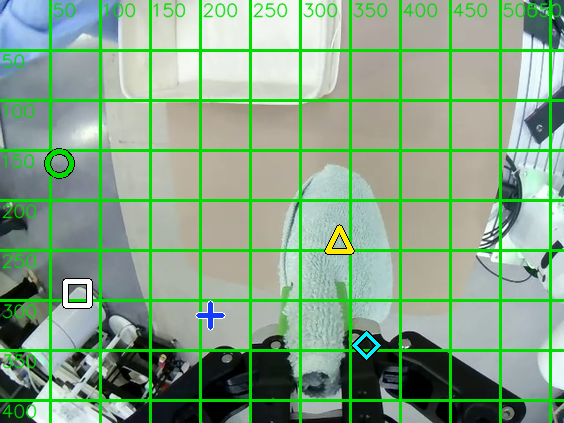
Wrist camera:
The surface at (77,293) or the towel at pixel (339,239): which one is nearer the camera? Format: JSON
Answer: {"estimate": "towel at pixel (339,239)"}
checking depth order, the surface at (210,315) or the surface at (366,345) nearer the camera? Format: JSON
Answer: {"estimate": "surface at (366,345)"}
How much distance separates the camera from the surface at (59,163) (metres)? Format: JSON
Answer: {"estimate_m": 1.94}
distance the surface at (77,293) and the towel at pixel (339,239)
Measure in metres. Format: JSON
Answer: {"estimate_m": 3.03}
